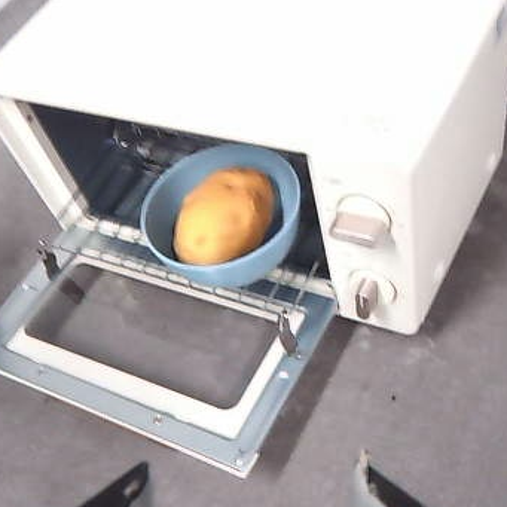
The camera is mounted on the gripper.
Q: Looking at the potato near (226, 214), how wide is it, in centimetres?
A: 6.7
